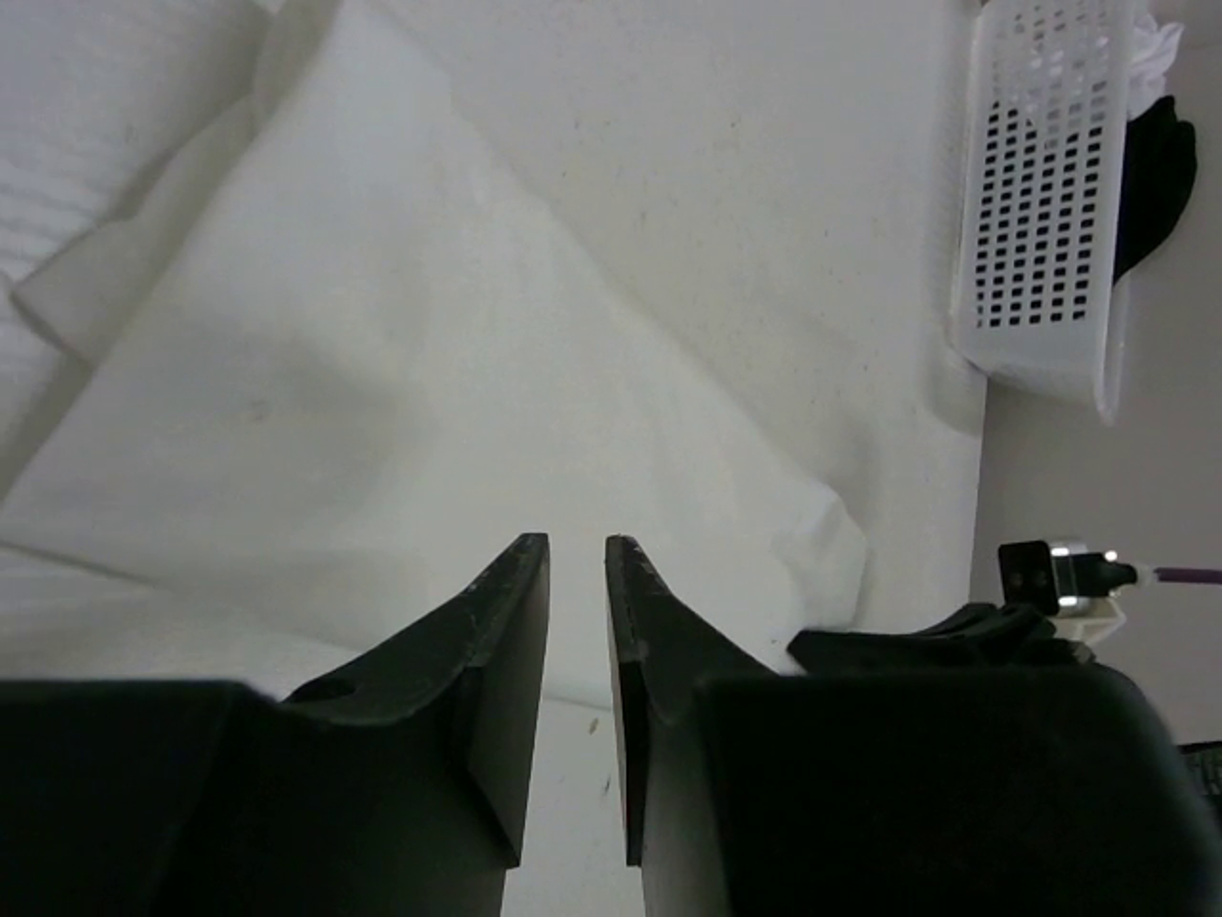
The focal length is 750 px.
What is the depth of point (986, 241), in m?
0.559
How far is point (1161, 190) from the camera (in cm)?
64.9
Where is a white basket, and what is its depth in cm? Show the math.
Pixel: (1037, 319)
Opposite edges: (967, 197), (1118, 209)
Apparent size = √((1118 - 967)² + (209 - 197)²) = 151 px
Actual size ≈ 10.6 cm
Depth = focal length · actual size / apparent size = 750 · 10.6 / 151 = 52.6 cm
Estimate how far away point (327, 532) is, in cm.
17.2
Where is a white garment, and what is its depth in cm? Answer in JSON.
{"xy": [379, 373], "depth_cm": 17.9}
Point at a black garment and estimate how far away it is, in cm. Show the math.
Pixel: (1159, 142)
Opposite edges: (1152, 250), (1166, 96)
Apparent size = √((1166 - 1152)² + (250 - 96)²) = 155 px
Actual size ≈ 12.9 cm
Depth = focal length · actual size / apparent size = 750 · 12.9 / 155 = 62.4 cm
